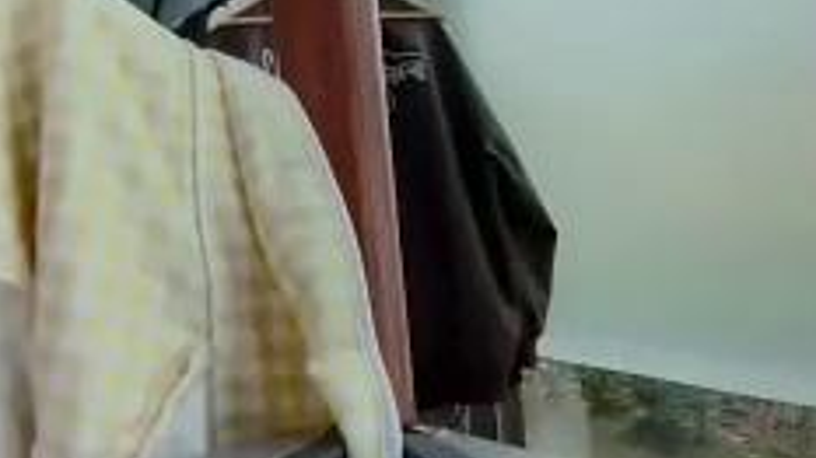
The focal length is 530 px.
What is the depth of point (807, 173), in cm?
58.5
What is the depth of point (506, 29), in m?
1.059
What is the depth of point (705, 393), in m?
0.732
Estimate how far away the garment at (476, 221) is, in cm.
90.4
